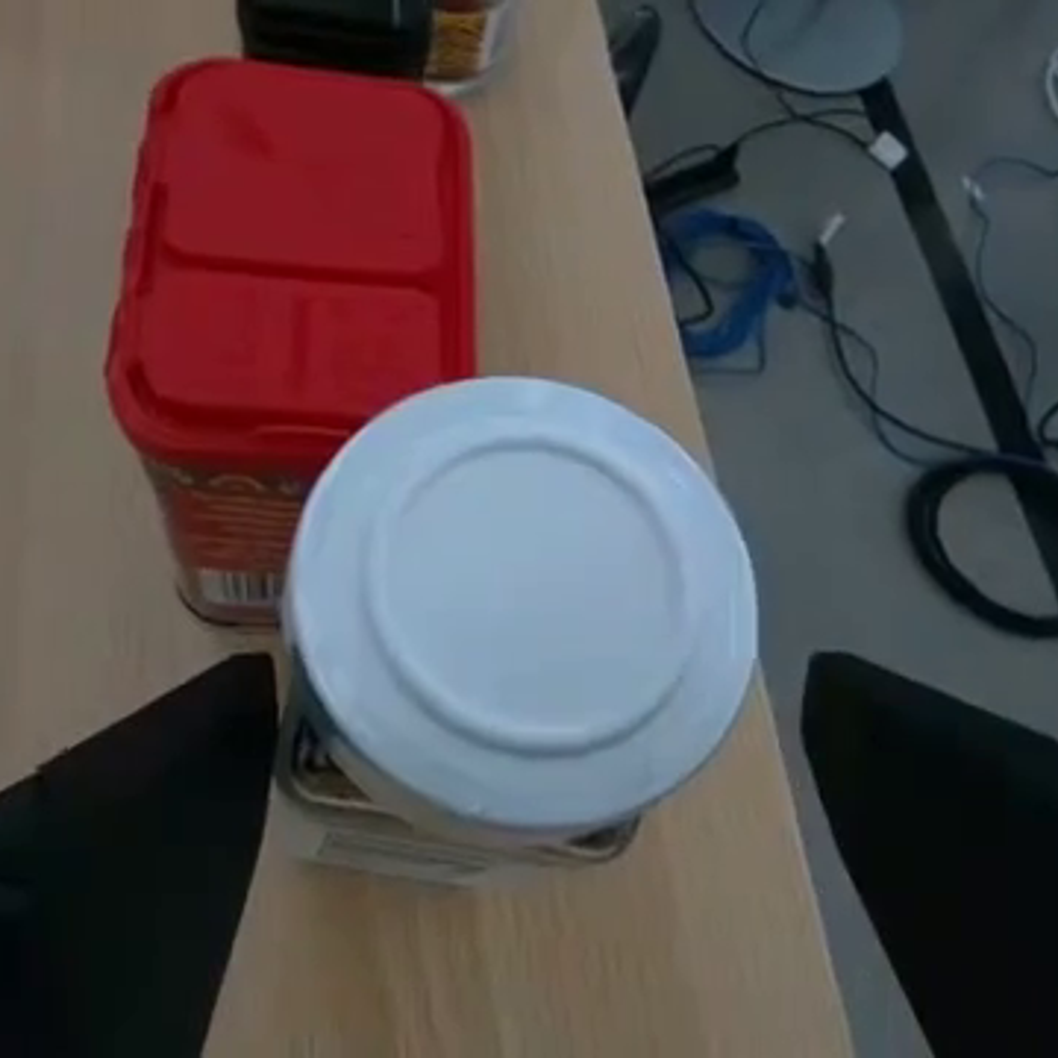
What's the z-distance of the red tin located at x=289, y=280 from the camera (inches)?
5.1 inches
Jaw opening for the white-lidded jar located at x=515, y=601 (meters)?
0.046 meters
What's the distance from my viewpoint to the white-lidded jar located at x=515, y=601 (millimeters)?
89 millimeters
